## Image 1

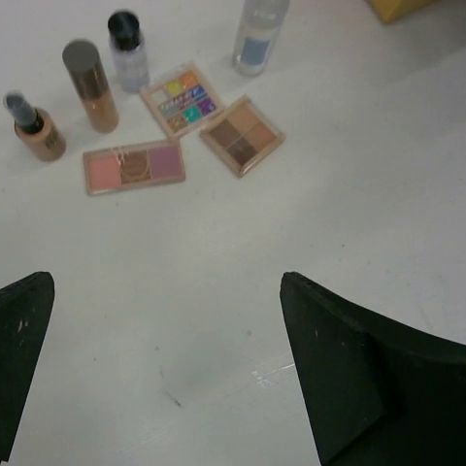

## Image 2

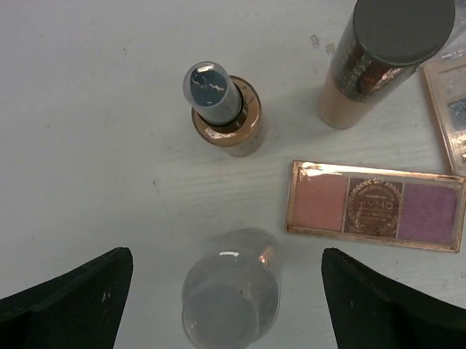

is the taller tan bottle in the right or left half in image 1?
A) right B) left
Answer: B
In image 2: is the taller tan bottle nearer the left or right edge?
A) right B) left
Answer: A
